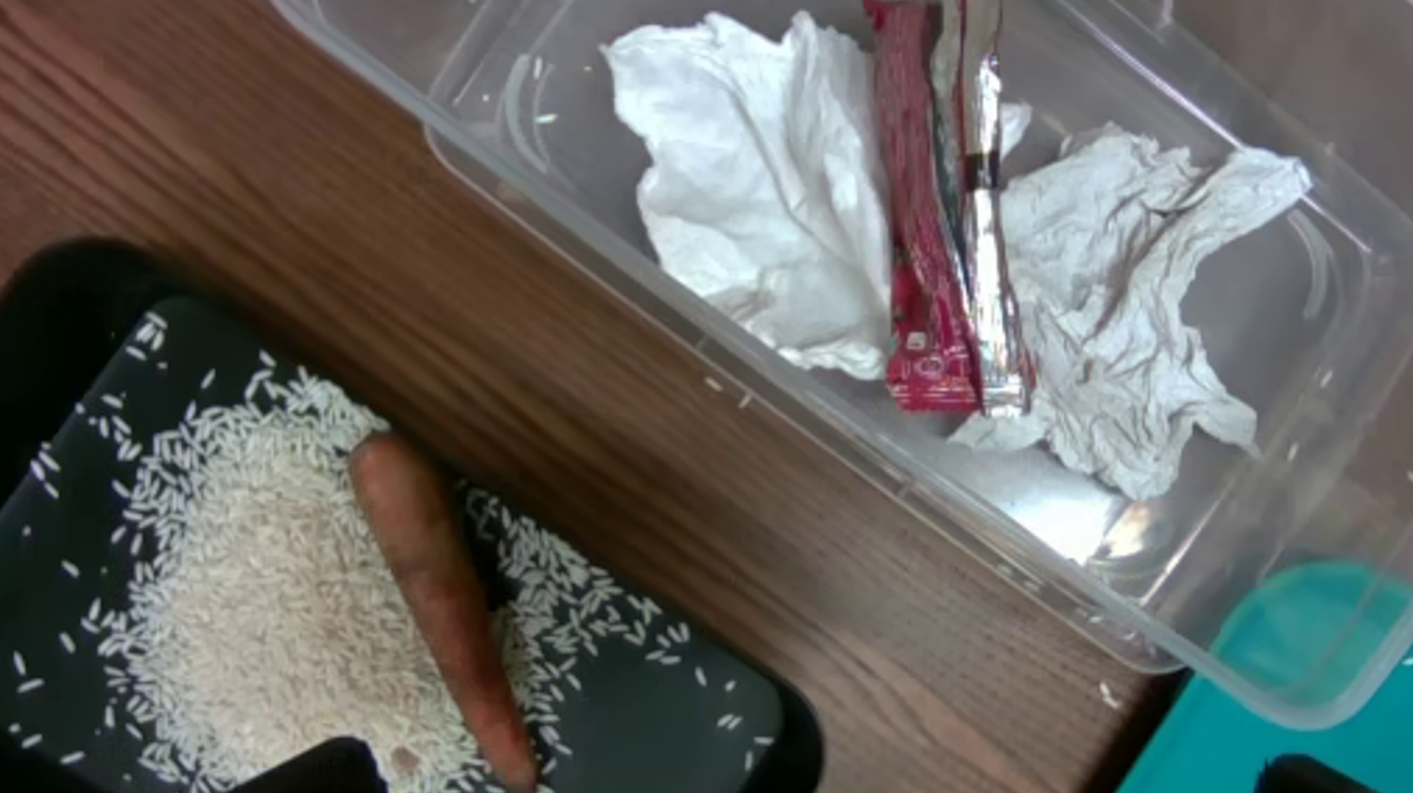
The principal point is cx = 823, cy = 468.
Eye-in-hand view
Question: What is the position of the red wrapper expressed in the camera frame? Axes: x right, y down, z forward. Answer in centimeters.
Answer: 2.9, -6.5, 26.2

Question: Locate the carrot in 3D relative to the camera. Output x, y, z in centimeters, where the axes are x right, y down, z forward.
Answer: -11.7, 4.2, 27.8

